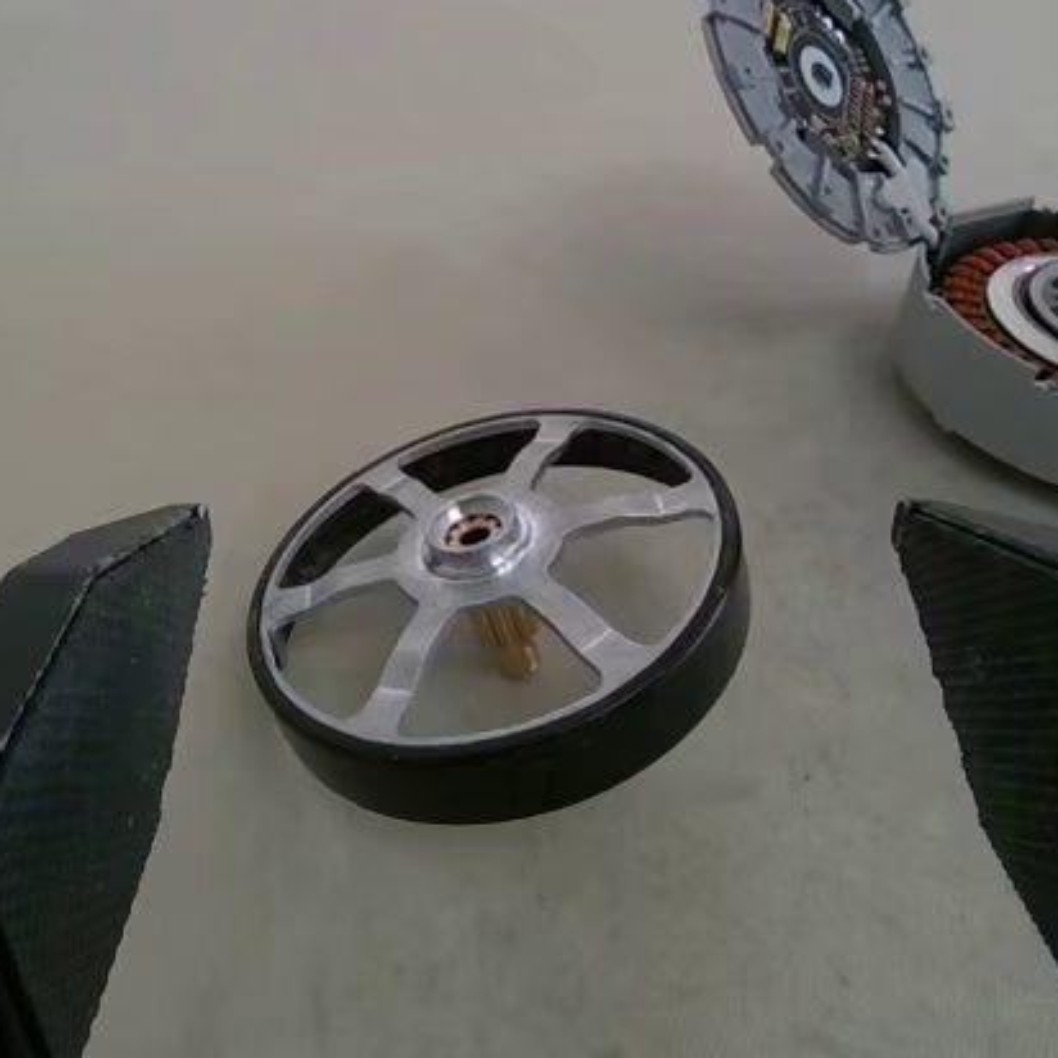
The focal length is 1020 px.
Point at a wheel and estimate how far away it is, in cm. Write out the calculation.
Location: (481, 532)
Opposite edges: (266, 696), (741, 538)
Size in the image = sqrt((741 - 266)^2 + (696 - 538)^2) = 501 px
True size ≈ 7.6 cm
Distance from the camera = focal length * true size / size in the image = 1020 * 7.6 / 501 = 15.5 cm
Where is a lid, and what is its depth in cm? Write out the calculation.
Location: (817, 57)
Opposite edges: (733, 108), (912, 36)
Size in the image = sqrt((912 - 733)^2 + (108 - 36)^2) = 193 px
True size ≈ 4.3 cm
Distance from the camera = focal length * true size / size in the image = 1020 * 4.3 / 193 = 22.7 cm
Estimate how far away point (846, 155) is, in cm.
23.6
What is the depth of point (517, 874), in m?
0.150
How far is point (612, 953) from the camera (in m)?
0.141
